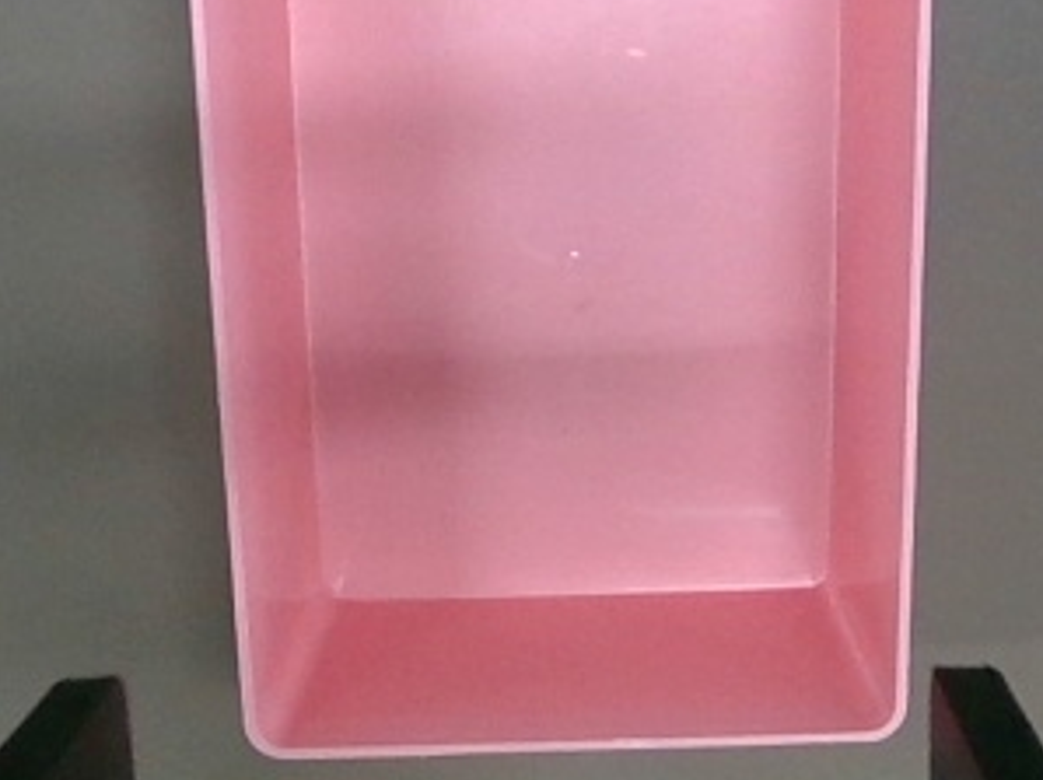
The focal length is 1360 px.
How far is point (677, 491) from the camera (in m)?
0.58
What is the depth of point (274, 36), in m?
0.52
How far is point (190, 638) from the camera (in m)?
0.58
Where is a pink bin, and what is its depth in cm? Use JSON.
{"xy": [561, 117], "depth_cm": 54.7}
